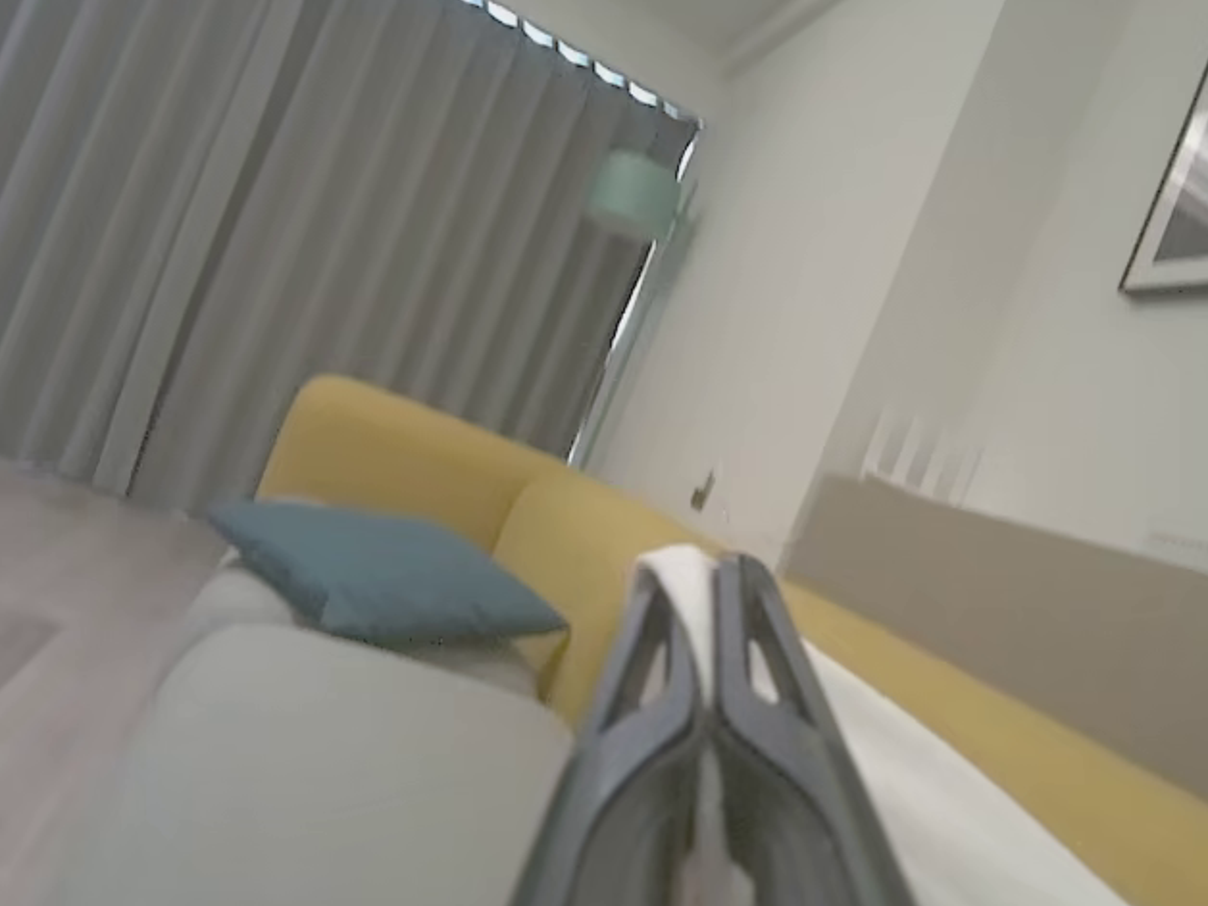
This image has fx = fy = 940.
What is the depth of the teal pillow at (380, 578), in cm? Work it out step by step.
Physical size ≈ 49.7 cm
Edges: (242, 560), (544, 601)
Size in the image = √((544 − 242)² + (601 − 560)²) = 305 px
Distance from the camera = focal length × physical size ÷ size in the image = 940 × 49.7 ÷ 305 = 153.2 cm
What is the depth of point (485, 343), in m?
3.49
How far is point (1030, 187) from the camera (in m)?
1.93
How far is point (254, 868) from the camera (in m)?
0.71
